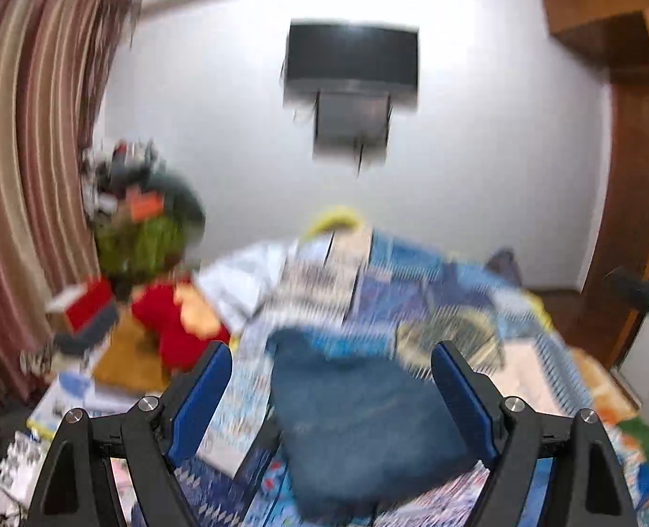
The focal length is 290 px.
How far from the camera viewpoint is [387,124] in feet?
4.776

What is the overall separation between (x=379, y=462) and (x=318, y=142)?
62.76 inches

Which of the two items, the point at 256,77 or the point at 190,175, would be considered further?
the point at 190,175

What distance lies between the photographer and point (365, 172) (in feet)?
5.357

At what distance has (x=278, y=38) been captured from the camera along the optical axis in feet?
4.340

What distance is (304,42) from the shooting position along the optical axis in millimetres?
1284

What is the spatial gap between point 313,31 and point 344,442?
5.928 feet

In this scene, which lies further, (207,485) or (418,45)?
(418,45)

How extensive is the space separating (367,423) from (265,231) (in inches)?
61.08

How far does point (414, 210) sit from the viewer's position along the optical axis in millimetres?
1707

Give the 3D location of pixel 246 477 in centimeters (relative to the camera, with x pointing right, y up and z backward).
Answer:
(-10.8, -28.9, -30.4)

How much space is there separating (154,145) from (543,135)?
103.38 inches

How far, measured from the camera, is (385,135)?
147.5 centimetres

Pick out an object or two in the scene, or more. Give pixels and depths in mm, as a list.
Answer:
- wall-mounted screen [352, 62]: 1326 mm
- red plush toy [174, 318]: 580 mm
- patterned bedspread [472, 293]: 774 mm
- folded blue jeans [358, 416]: 367 mm
- white cloth [255, 270]: 888 mm

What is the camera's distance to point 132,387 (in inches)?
19.63

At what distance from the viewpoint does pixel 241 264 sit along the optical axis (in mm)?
927

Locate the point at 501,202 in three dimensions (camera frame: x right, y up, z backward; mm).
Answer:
(1177, 412, -1648)

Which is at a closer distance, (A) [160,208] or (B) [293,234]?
(A) [160,208]
